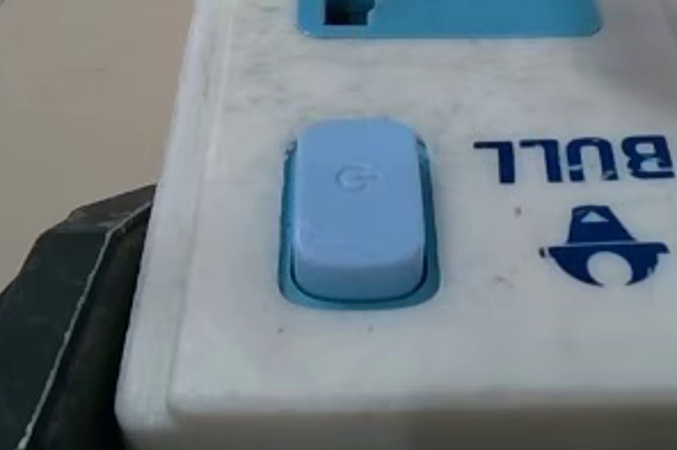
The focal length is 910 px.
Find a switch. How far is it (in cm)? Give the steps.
Location: (355, 202)
Edge pixels: (291, 211), (424, 211)
Size in pixels = 424 − 291 = 133 px
Real size ≈ 1.0 cm
Depth = focal length × real size / size in pixels = 910 × 1.0 / 133 = 6.8 cm
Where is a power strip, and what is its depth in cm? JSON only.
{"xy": [476, 304], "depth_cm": 6.7}
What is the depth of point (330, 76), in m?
0.086
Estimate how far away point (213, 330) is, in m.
0.065
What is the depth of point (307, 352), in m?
0.064
